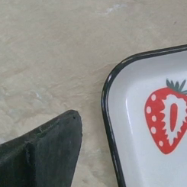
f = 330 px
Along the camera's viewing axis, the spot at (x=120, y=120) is 11.7 inches out.
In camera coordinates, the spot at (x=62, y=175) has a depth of 5.3 inches.
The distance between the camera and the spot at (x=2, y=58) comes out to 11.8 inches.
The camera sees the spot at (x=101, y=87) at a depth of 12.0 inches.
